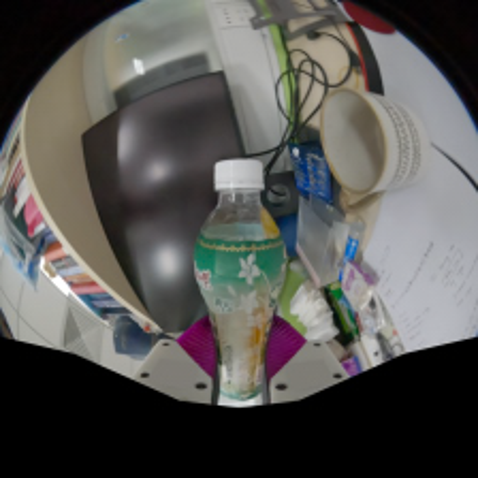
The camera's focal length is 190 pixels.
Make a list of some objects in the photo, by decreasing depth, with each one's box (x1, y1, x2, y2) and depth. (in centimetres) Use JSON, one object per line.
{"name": "book", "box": [92, 299, 122, 309], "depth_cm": 46.5}
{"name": "white crumpled tissue", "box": [290, 280, 339, 341], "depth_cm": 36.6}
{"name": "green snack packet", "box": [326, 282, 359, 344], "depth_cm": 31.8}
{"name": "blue packet", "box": [288, 141, 333, 203], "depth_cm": 29.9}

